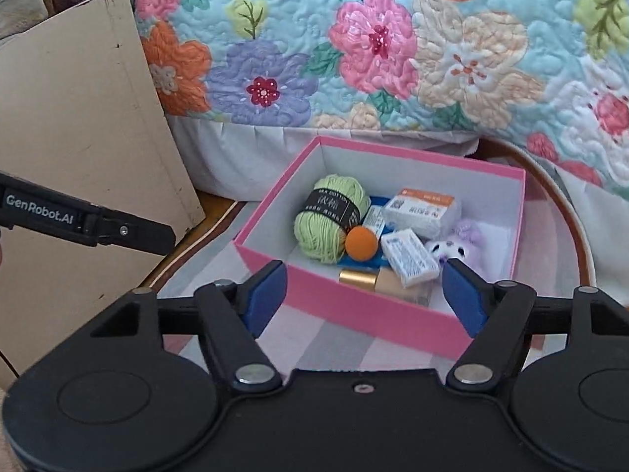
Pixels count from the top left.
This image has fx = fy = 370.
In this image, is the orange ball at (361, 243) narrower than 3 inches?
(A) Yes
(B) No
(A) Yes
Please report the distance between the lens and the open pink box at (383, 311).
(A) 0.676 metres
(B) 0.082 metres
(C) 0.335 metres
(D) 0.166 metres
(C) 0.335 metres
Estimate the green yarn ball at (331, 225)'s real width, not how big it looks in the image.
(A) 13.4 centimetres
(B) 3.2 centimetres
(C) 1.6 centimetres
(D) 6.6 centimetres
(D) 6.6 centimetres
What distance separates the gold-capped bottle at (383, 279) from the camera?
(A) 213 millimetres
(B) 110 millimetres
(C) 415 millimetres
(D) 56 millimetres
(C) 415 millimetres
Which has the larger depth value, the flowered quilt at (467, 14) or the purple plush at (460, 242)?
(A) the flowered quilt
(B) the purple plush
(B) the purple plush
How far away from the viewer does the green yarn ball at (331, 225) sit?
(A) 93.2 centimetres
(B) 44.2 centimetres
(B) 44.2 centimetres
